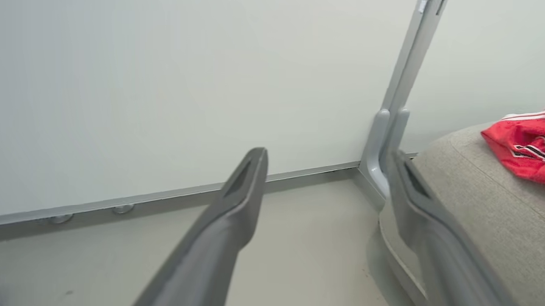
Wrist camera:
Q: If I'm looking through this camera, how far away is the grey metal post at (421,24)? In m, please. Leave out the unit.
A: 0.601
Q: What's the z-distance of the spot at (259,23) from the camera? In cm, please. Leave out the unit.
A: 50.3
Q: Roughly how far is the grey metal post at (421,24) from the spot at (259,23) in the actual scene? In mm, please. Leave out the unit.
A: 358
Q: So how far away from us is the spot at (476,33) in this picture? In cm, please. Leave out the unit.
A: 65.3
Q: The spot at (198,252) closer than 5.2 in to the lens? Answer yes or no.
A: Yes
